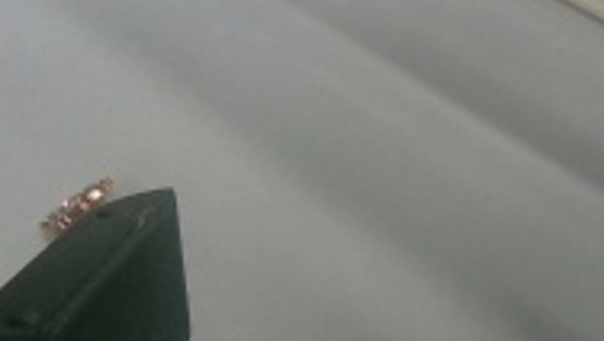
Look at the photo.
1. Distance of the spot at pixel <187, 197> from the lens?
5.9 in from the camera.
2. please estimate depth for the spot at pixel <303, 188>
Looks like 5.8 in.
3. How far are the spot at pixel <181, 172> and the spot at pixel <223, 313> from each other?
Approximately 1.4 in.
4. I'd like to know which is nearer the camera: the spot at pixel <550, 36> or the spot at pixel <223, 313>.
The nearer one is the spot at pixel <223, 313>.
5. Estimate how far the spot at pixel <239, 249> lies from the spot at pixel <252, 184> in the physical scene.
I'd say 0.6 in.
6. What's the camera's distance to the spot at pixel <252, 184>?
Around 5.9 in.
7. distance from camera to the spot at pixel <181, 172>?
Maybe 6.1 in.
